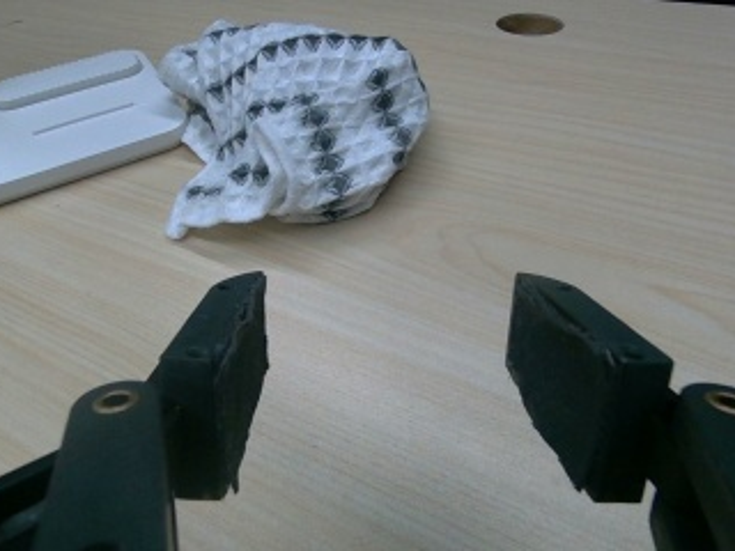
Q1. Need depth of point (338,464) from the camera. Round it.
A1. 15 centimeters

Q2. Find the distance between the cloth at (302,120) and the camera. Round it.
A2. 21 centimeters

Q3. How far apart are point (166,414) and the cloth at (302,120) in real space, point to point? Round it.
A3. 17 centimeters

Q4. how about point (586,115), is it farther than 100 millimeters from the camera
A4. yes

